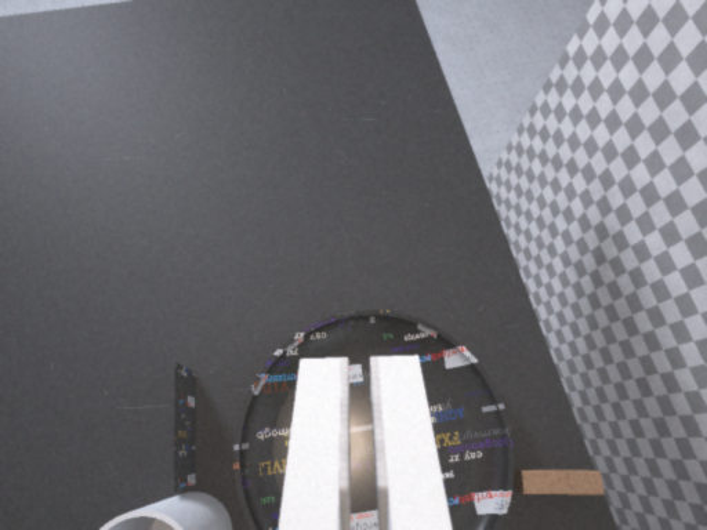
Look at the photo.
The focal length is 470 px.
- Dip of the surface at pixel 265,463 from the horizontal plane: 19°
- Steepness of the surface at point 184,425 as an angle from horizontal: 90°
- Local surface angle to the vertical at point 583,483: 90°
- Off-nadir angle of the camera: 21°
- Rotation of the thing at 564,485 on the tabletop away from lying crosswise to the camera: 1°
